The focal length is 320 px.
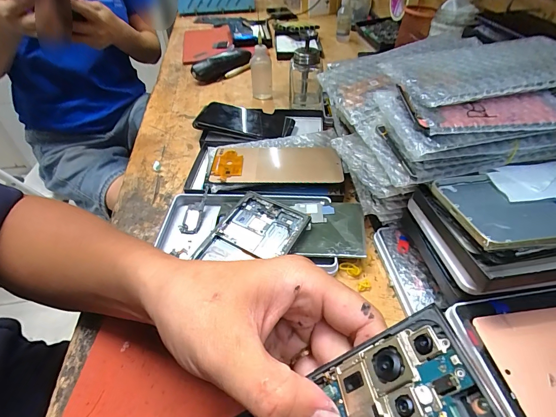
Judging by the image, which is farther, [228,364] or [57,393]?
[57,393]

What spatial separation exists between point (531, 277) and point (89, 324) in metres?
0.338

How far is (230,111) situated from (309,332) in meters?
0.383

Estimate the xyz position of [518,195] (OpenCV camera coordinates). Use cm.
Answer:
(18.2, -1.0, 24.3)

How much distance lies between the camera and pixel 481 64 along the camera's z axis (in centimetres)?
26.0

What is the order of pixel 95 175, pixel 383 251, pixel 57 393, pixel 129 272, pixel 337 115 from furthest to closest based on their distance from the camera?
1. pixel 95 175
2. pixel 337 115
3. pixel 383 251
4. pixel 57 393
5. pixel 129 272

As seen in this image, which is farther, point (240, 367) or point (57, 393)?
point (57, 393)

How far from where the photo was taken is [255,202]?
0.347 meters

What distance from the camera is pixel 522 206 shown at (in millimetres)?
236

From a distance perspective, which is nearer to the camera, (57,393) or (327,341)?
(327,341)

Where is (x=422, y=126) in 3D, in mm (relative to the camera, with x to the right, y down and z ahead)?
(108, -61, 240)

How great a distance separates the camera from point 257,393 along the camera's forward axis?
13.5 centimetres

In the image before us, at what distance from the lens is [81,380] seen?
0.239 m

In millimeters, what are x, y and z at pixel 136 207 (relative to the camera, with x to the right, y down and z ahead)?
(-166, -1, 380)

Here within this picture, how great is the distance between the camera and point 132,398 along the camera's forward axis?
0.757 feet

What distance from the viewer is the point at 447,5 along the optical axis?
479mm

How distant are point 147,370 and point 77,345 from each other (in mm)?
69

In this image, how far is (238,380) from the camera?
13.8 centimetres

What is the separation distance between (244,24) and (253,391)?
79.9cm

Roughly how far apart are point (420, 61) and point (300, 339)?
24.7 cm

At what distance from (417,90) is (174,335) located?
235 mm

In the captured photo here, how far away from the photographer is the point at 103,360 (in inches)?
9.88

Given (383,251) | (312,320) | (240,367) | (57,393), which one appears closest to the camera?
(240,367)
